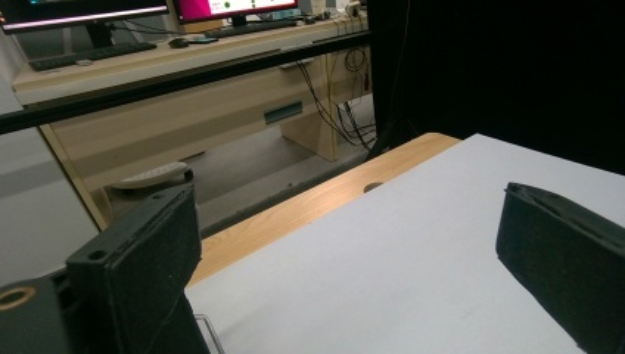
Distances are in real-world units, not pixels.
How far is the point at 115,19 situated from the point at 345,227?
1.470 metres

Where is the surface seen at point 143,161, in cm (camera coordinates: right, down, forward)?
(-68.1, -6.1, 127.8)

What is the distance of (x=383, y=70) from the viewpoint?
4.632 ft

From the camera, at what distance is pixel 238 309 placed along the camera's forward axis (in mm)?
337

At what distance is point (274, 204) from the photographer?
1.572 meters

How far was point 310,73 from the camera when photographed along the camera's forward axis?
5.029 feet

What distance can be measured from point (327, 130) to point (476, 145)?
122.2 centimetres

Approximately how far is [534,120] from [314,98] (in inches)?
36.74

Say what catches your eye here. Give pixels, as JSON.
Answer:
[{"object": "tray", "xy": [210, 332]}]

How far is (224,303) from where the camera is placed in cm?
34.5

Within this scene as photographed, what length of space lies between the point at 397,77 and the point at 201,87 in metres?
0.830

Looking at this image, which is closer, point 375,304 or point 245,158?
point 375,304

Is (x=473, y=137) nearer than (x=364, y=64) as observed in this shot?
Yes

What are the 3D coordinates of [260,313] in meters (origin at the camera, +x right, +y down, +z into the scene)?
(-0.055, 0.141, 0.330)

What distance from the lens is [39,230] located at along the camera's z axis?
1.128 metres

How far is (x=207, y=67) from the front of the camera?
110.0cm

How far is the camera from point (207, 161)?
202.5cm
